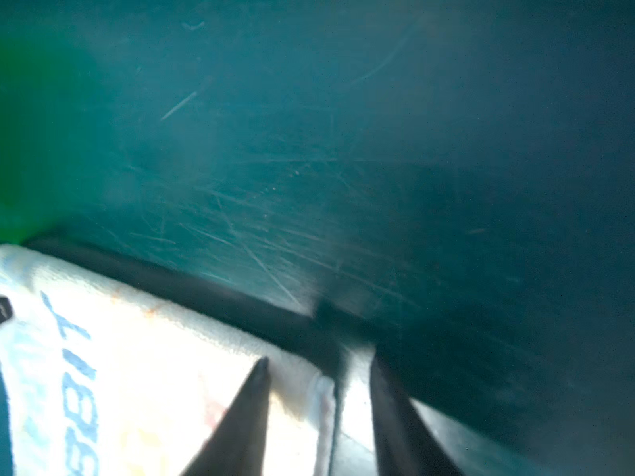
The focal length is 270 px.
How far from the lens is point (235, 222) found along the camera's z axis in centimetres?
11.6

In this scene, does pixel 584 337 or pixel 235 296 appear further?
pixel 235 296

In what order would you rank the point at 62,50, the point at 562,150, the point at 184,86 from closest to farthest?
the point at 562,150, the point at 184,86, the point at 62,50

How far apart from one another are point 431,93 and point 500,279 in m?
0.056

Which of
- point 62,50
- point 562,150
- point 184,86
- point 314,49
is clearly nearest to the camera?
point 562,150

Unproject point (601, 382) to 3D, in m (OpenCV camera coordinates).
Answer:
(0.076, 0.036, 0.075)

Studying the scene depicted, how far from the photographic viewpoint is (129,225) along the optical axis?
14.6 cm

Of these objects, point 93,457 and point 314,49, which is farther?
point 93,457

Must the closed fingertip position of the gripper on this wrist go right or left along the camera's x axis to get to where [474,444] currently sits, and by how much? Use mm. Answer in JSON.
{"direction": "right", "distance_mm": 52}

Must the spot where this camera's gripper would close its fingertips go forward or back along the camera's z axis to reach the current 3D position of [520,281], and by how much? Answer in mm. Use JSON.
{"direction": "back", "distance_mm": 19}

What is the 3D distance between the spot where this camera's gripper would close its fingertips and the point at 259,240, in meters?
0.052

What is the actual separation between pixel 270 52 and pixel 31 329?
22.1cm

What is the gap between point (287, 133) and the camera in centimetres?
10.0

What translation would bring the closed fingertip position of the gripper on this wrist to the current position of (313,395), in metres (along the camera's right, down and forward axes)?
(0.001, 0.008, 0.002)

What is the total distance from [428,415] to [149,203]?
15.1cm

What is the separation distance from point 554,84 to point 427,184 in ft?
0.125

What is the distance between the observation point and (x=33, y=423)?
0.645 feet

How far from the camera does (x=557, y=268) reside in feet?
0.244

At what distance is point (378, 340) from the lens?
98 millimetres

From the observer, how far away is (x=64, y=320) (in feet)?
0.512

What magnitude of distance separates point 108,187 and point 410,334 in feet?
0.558

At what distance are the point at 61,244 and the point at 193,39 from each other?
0.159m

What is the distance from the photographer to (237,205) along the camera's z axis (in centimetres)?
11.4

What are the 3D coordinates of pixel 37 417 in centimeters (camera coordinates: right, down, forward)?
(-19.7, 11.8, 19.3)

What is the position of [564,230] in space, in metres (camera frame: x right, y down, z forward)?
(0.066, -0.002, 0.072)

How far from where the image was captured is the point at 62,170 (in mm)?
165
